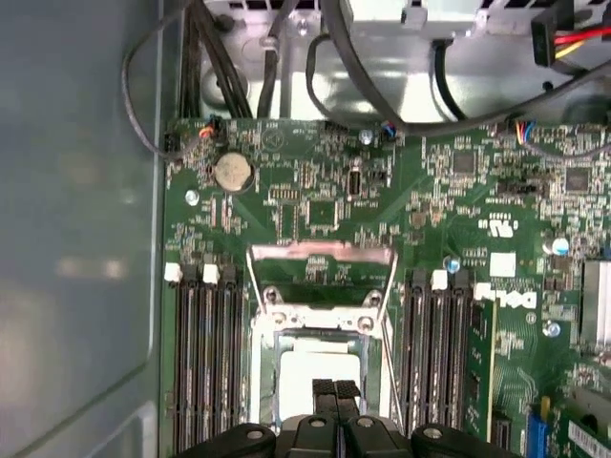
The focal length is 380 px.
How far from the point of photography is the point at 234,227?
20.9 centimetres

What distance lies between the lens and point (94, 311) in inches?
6.19

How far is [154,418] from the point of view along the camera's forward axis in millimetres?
212

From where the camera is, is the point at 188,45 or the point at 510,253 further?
the point at 188,45

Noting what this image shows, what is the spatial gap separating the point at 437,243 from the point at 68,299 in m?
0.17

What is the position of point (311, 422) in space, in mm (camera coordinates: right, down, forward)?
(2, 53, 106)

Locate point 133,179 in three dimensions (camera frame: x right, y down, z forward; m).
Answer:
(-0.084, -0.027, 0.185)

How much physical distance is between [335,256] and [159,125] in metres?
0.12

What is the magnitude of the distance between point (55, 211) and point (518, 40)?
24.4cm

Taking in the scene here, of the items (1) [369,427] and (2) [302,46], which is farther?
(2) [302,46]

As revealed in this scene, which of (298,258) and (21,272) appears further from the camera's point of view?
(298,258)

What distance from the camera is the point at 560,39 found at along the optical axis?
0.16 m

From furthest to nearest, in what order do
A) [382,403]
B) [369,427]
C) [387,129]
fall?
1. [382,403]
2. [387,129]
3. [369,427]

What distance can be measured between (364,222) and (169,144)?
0.11 meters

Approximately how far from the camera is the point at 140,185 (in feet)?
0.63

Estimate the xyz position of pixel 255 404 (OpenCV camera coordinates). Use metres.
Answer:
(-0.027, 0.094, 0.208)

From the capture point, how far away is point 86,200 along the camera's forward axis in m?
0.15

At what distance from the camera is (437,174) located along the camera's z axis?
200 millimetres

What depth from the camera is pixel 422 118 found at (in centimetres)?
21.3

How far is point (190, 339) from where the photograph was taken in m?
0.21

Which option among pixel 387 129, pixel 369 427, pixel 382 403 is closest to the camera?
pixel 369 427

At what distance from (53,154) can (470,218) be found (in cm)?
18.9

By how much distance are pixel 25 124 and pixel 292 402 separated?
169 millimetres
